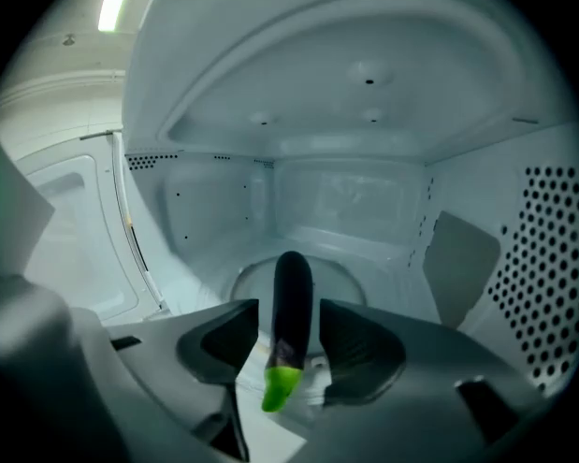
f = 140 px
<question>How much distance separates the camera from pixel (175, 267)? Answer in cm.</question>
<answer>16.0 centimetres.</answer>
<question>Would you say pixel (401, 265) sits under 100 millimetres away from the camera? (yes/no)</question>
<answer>No.</answer>
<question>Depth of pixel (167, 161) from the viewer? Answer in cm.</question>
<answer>12.6 centimetres.</answer>
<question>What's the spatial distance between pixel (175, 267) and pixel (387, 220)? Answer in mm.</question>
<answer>344 millimetres.</answer>
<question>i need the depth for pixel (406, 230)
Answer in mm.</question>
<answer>207 millimetres.</answer>
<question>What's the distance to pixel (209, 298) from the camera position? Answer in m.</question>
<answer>0.151 metres.</answer>
